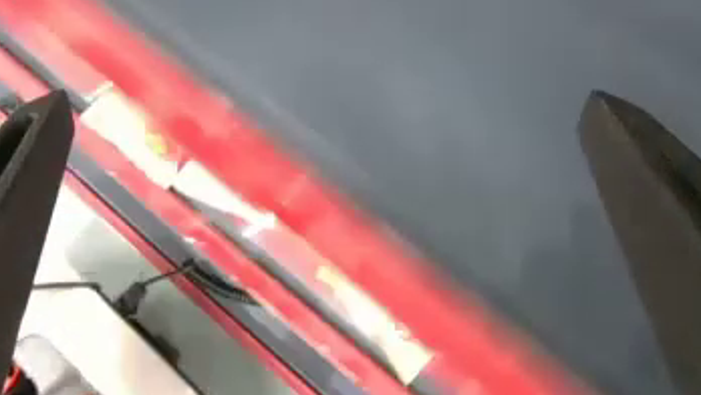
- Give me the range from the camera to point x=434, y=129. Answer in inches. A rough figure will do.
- ~10 inches
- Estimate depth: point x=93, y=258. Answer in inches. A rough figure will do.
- ~45 inches
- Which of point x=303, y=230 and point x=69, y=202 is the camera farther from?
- Point x=69, y=202
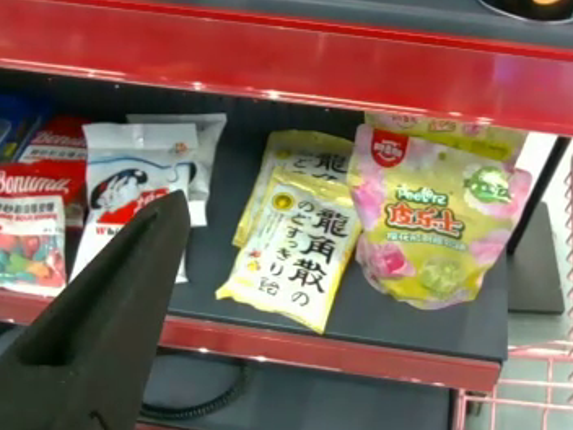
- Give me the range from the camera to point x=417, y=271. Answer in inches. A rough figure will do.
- ~22 inches
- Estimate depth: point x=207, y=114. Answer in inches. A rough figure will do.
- ~30 inches
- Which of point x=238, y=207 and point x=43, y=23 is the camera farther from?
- Point x=238, y=207
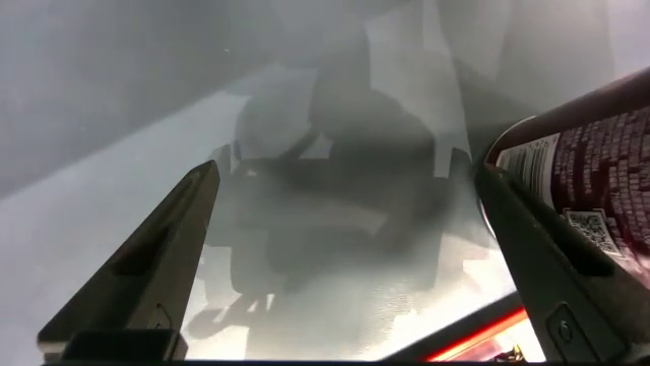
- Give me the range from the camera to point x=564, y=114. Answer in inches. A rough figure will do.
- ~4 inches
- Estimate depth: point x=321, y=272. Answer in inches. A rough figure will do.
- ~6 inches
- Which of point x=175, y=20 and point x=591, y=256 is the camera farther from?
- Point x=175, y=20
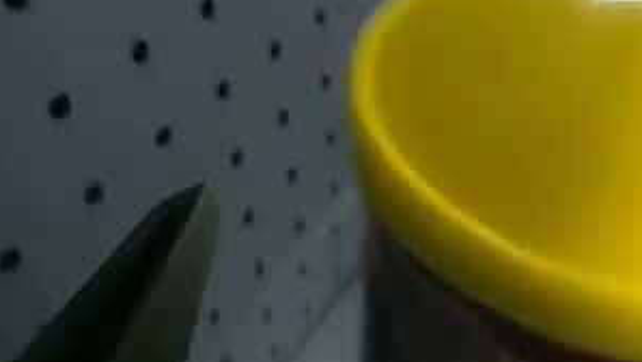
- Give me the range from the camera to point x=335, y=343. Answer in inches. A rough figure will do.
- ~12 inches
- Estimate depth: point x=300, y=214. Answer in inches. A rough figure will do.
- ~12 inches
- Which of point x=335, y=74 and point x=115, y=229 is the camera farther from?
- Point x=335, y=74
